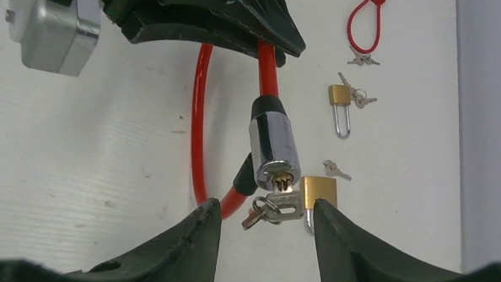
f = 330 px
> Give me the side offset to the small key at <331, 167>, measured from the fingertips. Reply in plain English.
For the fingers to line up with the small key at <331, 167>, the hand should shift 7.9 cm right.
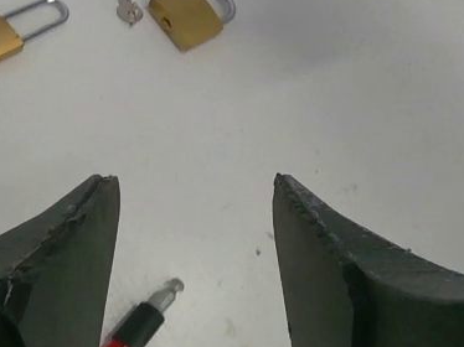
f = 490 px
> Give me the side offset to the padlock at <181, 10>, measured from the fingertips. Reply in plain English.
For the fingers to line up with the padlock at <181, 10>, the hand should shift 1.2 cm left.
